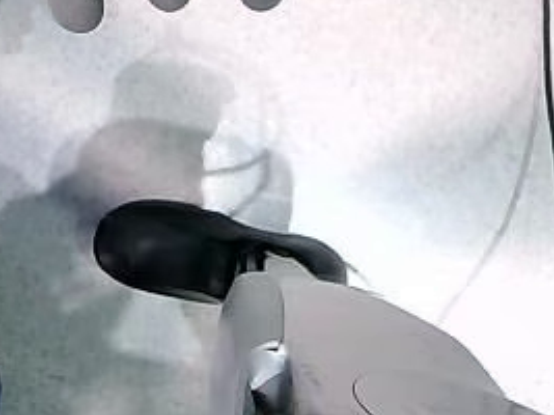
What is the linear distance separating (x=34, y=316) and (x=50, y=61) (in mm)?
206

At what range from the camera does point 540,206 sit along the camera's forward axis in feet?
1.874

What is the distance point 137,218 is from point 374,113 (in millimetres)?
212

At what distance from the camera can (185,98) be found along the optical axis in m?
0.529

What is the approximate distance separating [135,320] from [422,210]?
25.1 cm

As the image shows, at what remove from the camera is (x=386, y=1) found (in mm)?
541

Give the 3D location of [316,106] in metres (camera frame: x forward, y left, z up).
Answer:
(0.542, -0.032, 0.084)

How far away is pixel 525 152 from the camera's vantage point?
0.566 metres

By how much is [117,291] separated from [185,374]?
88 millimetres

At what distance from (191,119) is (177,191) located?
0.061 meters

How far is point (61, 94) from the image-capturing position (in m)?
0.513

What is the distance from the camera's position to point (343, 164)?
0.549 m

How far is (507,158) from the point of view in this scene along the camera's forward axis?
0.564 m

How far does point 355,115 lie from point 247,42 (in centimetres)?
10.7

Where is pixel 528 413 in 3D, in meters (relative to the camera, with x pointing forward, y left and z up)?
(0.201, -0.070, -0.057)

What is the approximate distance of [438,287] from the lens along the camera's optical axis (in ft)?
1.854

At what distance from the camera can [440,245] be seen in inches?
22.18

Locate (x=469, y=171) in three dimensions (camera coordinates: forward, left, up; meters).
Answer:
(0.561, -0.157, 0.032)
